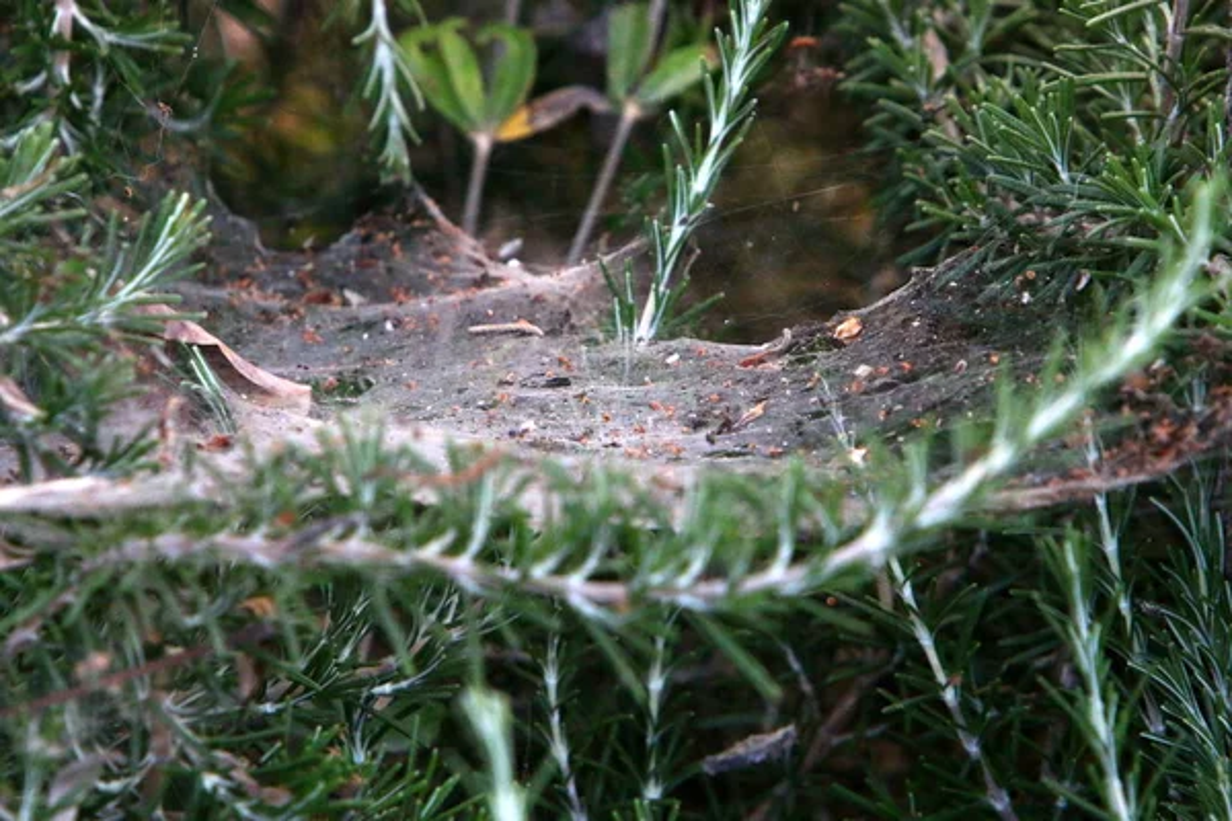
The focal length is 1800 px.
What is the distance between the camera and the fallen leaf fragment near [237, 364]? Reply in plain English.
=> Along the camera's viewing axis, the fallen leaf fragment near [237, 364] is 17.6 in out.
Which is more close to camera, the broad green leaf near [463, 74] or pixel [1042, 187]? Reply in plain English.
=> From the camera's viewpoint, the closer of the broad green leaf near [463, 74] and pixel [1042, 187] is pixel [1042, 187].
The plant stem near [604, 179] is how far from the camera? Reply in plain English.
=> The photo places the plant stem near [604, 179] at a depth of 22.1 in.
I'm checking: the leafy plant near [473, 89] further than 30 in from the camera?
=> No
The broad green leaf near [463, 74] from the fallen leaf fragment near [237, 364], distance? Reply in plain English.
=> Straight-line distance, the broad green leaf near [463, 74] to the fallen leaf fragment near [237, 364]: 5.9 in.
